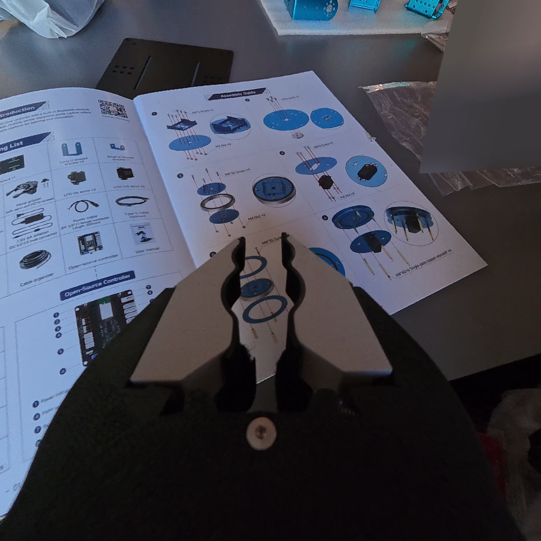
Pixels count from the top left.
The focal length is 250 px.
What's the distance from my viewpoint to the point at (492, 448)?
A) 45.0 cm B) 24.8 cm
B

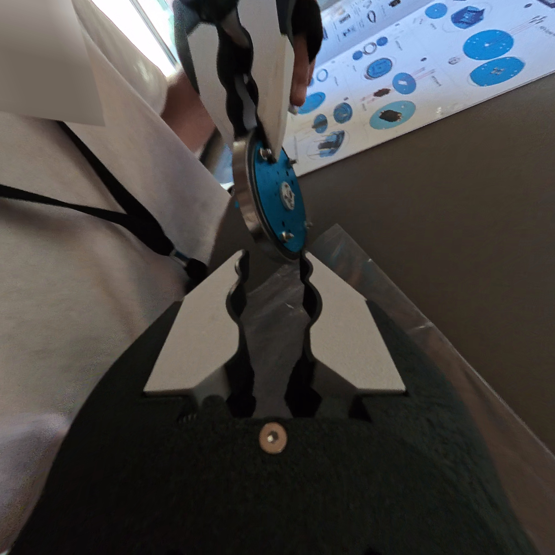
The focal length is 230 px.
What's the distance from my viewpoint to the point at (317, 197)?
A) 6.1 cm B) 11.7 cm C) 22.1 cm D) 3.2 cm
C

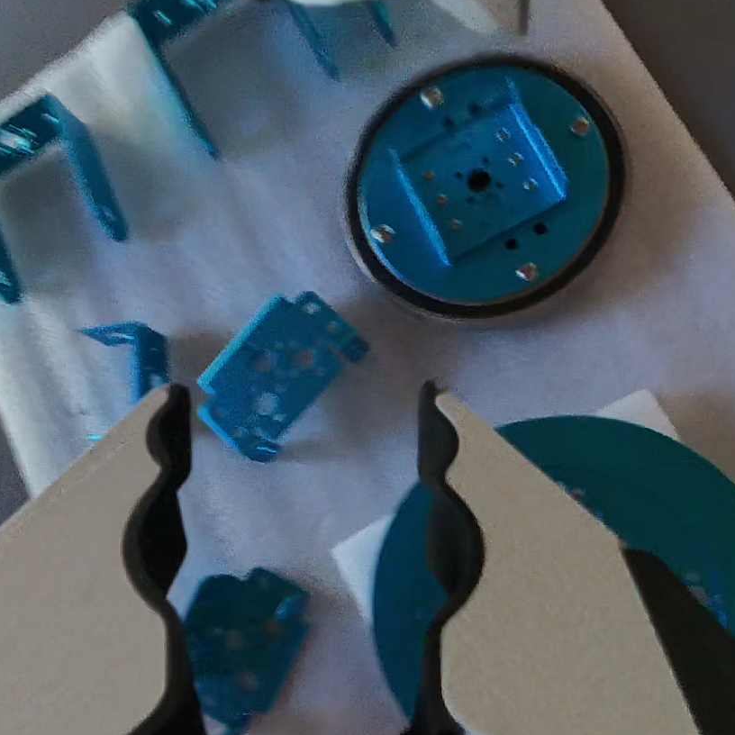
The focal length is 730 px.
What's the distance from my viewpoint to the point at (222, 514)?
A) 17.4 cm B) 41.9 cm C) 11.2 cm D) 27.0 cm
D

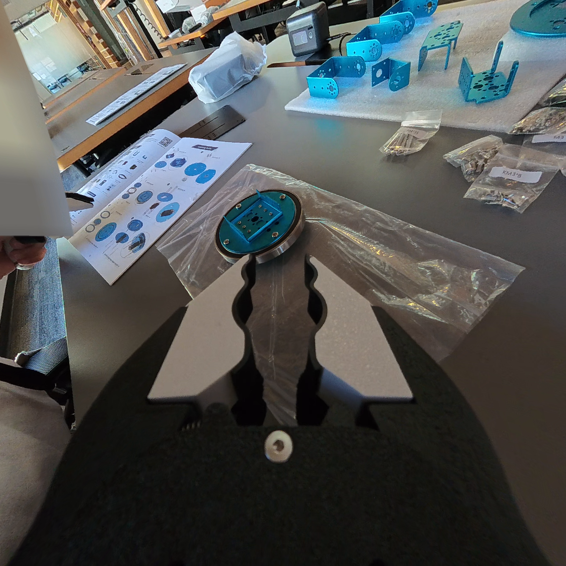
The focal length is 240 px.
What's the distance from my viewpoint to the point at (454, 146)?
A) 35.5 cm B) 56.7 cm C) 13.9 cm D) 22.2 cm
D

